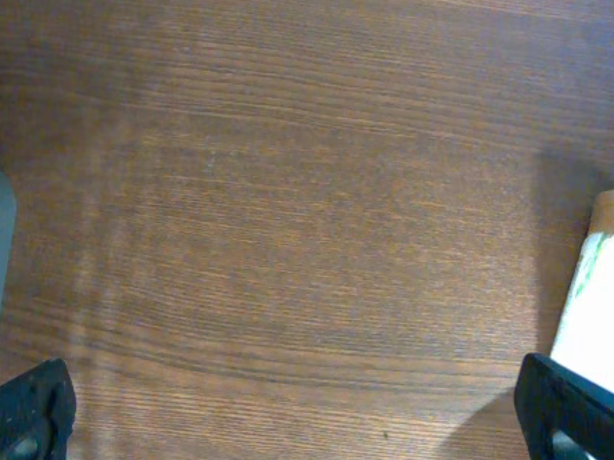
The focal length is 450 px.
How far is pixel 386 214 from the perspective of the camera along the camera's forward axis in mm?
295

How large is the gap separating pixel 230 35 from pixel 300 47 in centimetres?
4.9

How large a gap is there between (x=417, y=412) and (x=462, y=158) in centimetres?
16.6

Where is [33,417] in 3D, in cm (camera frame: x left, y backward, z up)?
(5.0, -8.1, -3.4)

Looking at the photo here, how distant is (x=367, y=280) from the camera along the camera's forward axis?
0.941 feet

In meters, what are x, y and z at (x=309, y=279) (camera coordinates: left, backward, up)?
(-0.002, -0.285, -0.031)

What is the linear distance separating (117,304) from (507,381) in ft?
0.81

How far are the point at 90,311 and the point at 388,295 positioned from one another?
184 mm

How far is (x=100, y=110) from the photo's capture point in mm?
296

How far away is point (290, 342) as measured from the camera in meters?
0.28

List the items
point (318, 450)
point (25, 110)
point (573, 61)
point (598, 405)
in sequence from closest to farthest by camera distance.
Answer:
1. point (598, 405)
2. point (318, 450)
3. point (25, 110)
4. point (573, 61)

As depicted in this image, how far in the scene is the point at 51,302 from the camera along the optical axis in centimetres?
27.2

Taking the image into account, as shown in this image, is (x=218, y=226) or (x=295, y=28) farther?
(x=295, y=28)

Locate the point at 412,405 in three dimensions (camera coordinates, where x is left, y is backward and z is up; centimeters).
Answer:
(-6.4, -27.5, -10.6)

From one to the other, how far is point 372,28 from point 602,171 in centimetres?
18.8

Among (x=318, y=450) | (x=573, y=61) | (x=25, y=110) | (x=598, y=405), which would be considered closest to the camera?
(x=598, y=405)

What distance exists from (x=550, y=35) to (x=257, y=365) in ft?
1.02

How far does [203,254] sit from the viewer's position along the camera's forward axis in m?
0.28

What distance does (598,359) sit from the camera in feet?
0.86

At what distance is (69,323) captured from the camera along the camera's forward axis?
270mm

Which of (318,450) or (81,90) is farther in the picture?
(81,90)

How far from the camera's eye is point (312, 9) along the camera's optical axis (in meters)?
0.32

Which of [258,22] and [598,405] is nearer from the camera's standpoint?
[598,405]
